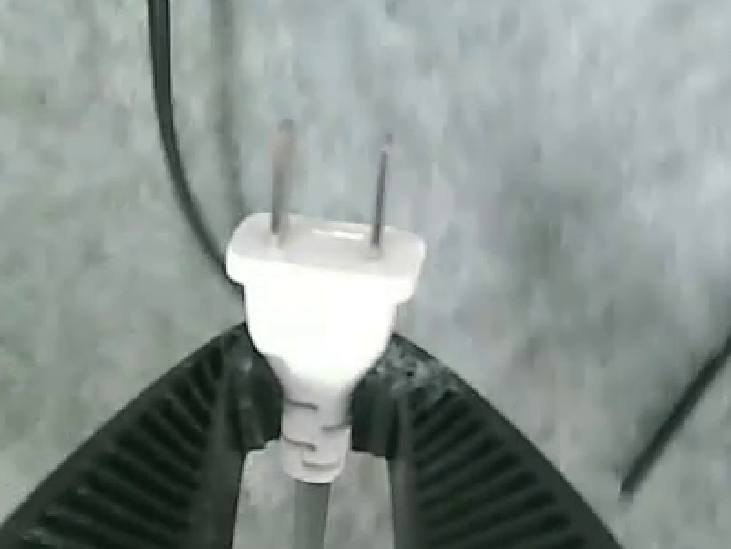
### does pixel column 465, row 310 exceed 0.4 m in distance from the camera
nope

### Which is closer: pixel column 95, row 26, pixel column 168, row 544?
pixel column 168, row 544

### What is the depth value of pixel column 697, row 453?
0.207 m

